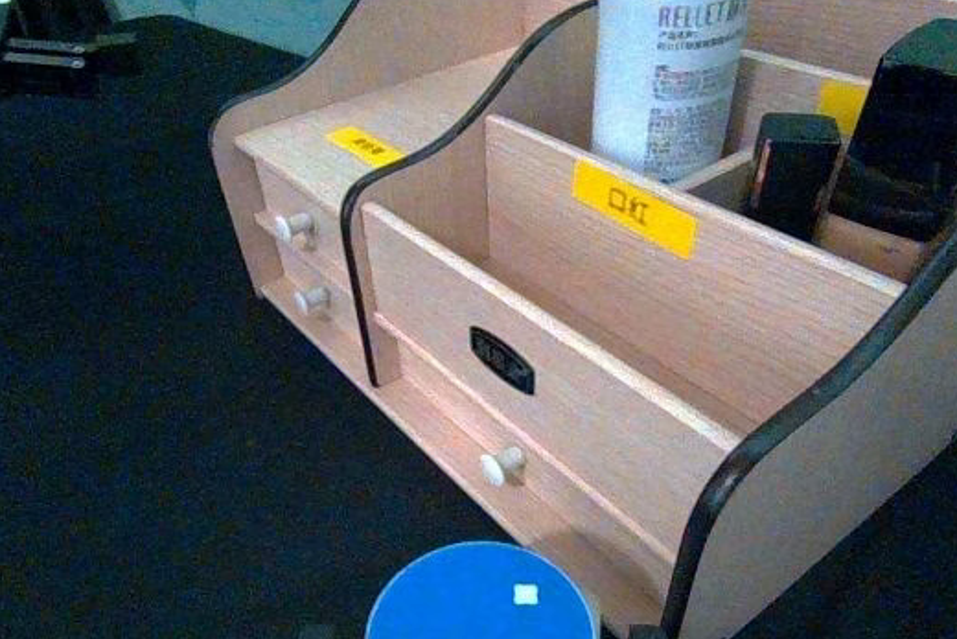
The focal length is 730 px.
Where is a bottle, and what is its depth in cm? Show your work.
Pixel: (670, 30)
Opposite edges: (597, 73), (735, 80)
Size in pixels = √((735 - 597)² + (80 - 73)²) = 138 px
Physical size ≈ 4.2 cm
Depth = focal length · physical size / size in pixels = 730 · 4.2 / 138 = 22.2 cm
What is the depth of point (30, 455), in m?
0.308
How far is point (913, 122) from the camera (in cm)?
17.0
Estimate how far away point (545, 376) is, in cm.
20.5
